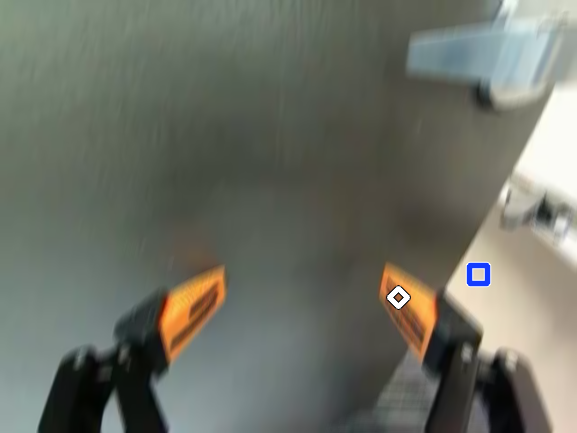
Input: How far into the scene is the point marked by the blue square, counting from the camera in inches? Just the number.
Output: 35.1
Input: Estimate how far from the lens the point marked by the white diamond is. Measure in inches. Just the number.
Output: 6.0
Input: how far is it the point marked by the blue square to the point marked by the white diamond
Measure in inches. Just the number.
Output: 40.2
